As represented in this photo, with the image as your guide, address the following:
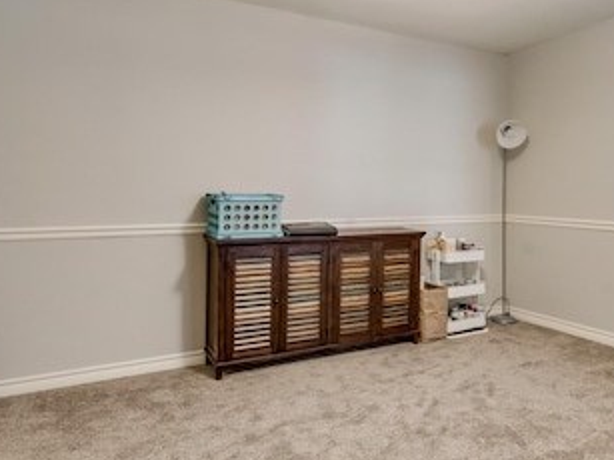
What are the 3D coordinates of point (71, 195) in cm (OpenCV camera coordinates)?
(-134, -23, 327)

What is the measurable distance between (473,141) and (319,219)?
5.41 feet

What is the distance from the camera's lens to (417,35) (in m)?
4.04

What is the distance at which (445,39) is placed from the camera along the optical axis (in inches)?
162

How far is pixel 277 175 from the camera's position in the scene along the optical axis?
3741 mm

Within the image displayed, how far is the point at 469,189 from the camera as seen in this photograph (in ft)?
14.5

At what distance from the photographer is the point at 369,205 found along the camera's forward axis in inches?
160

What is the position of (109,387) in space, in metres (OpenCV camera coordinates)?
(-1.10, 0.89, 3.27)

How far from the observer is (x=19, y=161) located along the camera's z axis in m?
3.17

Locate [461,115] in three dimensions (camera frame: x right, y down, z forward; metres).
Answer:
(1.40, -1.03, 4.33)

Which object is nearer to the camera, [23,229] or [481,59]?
[23,229]

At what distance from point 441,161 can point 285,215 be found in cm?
149

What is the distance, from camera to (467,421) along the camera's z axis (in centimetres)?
253

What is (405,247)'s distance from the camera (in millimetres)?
3725

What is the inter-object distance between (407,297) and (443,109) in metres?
1.68

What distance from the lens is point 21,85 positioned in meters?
3.13

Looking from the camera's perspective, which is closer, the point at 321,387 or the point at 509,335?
the point at 321,387

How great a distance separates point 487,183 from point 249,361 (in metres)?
2.63

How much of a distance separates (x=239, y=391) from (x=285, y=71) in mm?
2169

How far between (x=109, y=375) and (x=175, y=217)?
3.34ft

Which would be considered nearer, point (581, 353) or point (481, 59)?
point (581, 353)
